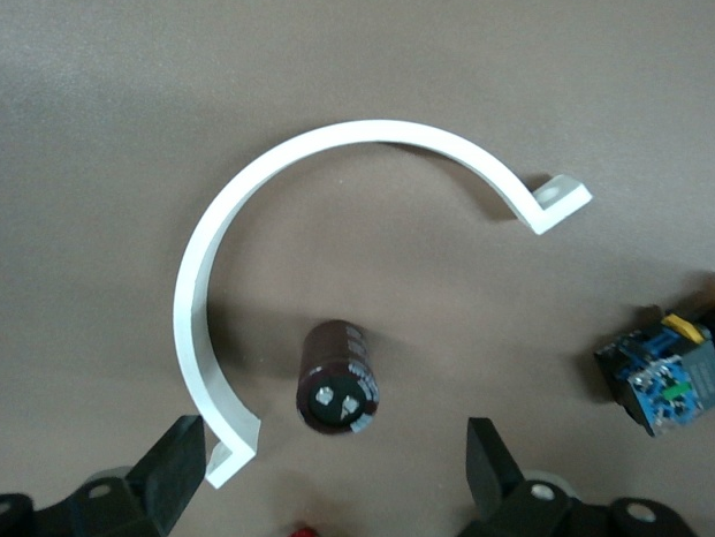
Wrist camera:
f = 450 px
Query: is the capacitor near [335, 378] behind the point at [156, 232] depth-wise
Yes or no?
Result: no
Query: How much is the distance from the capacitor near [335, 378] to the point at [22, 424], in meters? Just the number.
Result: 0.157
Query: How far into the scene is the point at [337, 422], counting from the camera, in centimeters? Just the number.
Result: 15.9
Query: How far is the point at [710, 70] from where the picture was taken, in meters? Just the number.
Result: 0.184
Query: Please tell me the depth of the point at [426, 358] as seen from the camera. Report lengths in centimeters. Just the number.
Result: 20.7
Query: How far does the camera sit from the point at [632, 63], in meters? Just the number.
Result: 0.181
